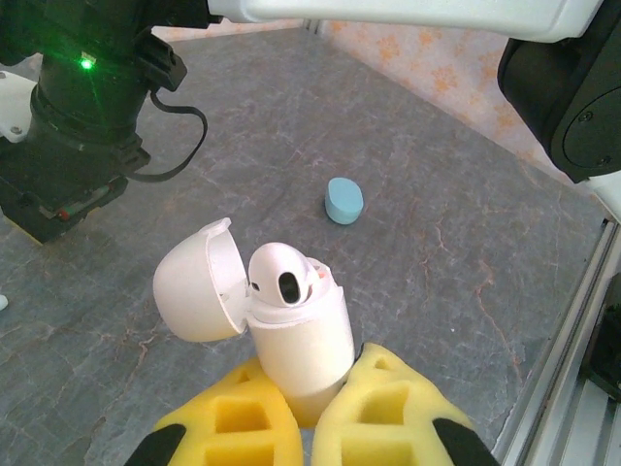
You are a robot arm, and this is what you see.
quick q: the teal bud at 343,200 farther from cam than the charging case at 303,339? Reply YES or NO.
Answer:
YES
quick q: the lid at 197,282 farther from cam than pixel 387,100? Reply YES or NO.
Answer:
NO
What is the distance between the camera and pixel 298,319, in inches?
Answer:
About 2.8 inches from the camera.
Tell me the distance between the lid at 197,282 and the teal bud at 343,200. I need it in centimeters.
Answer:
Looks like 36.6 centimeters.
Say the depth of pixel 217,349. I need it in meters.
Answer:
It's 0.300 meters away.
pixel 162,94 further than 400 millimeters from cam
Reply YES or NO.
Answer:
YES
